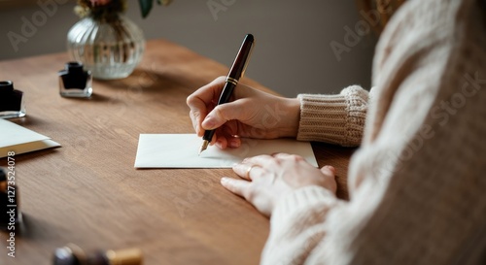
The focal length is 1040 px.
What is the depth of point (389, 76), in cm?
88.9
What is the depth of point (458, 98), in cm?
87.2
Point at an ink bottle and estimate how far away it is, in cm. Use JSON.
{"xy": [75, 81], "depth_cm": 137.7}
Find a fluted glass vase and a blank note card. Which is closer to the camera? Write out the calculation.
Fluted glass vase: pixel (106, 46), depth ≈ 146.7 cm
Blank note card: pixel (211, 155), depth ≈ 118.8 cm
Comparison: 118.8 < 146.7
Closer to the camera: blank note card
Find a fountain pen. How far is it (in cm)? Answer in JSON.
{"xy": [231, 81], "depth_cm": 123.9}
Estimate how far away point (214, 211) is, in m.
1.061
